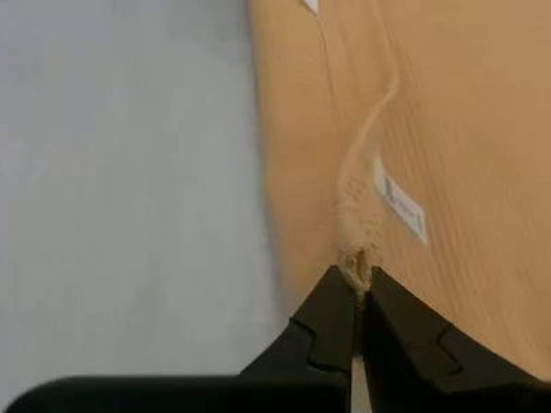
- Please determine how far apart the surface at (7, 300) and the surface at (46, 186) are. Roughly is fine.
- 5 cm.
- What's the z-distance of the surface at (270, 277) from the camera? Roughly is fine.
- 20 cm.
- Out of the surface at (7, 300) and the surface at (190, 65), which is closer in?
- The surface at (7, 300).
